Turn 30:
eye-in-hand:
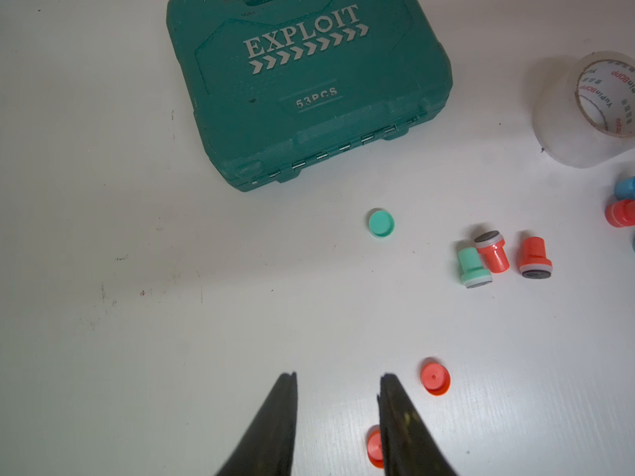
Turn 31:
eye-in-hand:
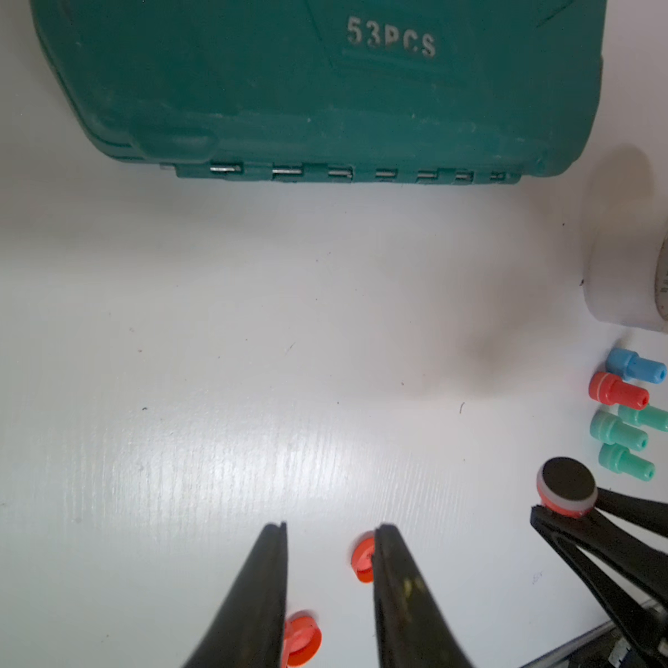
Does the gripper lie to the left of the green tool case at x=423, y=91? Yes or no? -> Yes
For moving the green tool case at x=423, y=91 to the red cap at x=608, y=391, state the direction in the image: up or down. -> down
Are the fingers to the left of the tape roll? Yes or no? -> Yes
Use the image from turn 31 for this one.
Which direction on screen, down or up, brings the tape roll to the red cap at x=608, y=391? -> down
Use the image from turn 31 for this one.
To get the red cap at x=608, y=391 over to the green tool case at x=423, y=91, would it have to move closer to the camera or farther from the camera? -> closer
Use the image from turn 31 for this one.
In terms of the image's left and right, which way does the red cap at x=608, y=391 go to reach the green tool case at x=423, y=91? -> left
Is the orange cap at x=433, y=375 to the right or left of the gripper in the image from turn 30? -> right
